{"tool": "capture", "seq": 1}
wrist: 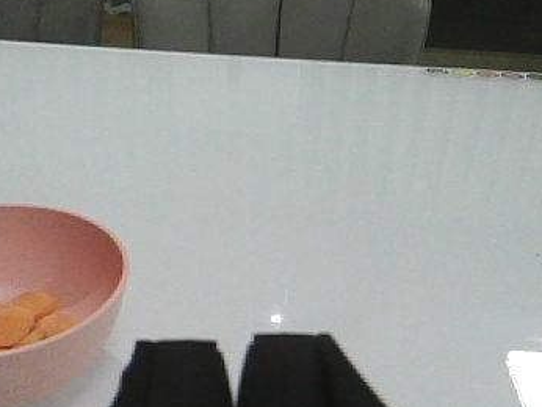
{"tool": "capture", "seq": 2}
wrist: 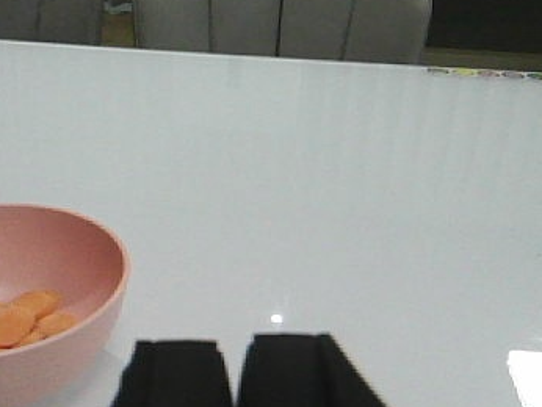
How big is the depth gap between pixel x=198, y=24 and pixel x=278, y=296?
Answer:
80.2 cm
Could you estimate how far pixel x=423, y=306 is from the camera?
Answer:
46.5 cm
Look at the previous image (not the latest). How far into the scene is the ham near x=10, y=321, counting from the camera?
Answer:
37.7 cm
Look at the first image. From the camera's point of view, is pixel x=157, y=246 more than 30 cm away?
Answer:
Yes
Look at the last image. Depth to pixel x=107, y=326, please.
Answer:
34.8 cm
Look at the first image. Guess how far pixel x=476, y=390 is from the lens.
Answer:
40.4 cm
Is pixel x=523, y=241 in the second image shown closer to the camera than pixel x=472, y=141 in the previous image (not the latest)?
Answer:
Yes
